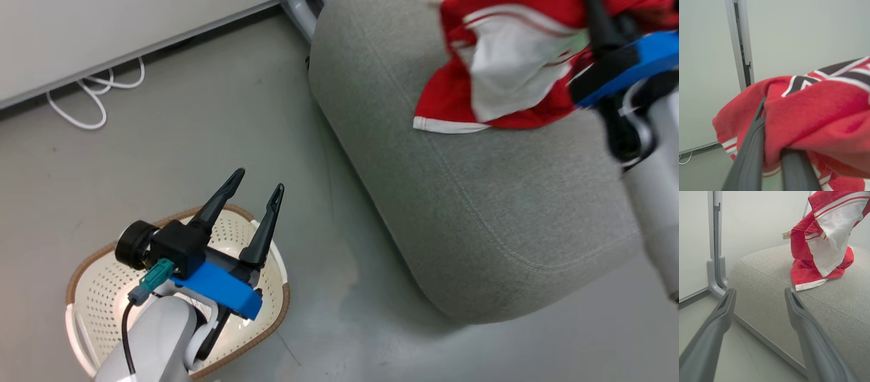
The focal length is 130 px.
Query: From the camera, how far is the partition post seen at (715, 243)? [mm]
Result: Around 636 mm.
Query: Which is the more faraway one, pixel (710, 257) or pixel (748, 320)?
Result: Pixel (710, 257), by depth.
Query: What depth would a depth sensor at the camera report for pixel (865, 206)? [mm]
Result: Approximately 281 mm.
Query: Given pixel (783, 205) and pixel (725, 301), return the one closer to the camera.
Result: Pixel (725, 301) is in front.
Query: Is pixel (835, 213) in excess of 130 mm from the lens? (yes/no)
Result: yes
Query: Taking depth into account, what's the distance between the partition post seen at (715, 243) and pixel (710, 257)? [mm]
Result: It comes to 77 mm.
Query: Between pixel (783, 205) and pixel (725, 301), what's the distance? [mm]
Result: I get 1104 mm.
